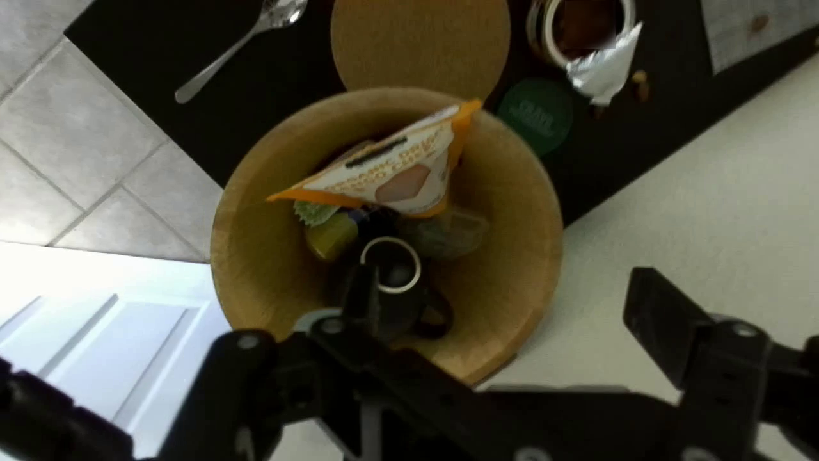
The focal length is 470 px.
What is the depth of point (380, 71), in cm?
49.6
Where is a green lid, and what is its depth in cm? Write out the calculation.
Location: (535, 111)
Opposite edges: (514, 86), (566, 137)
Size in pixels = sqrt((566 - 514)^2 + (137 - 86)^2) = 73 px
True size ≈ 8.6 cm
Distance from the camera = focal length * true size / size in pixels = 470 * 8.6 / 73 = 55.4 cm
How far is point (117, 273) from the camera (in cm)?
132.9
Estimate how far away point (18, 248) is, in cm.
137.4
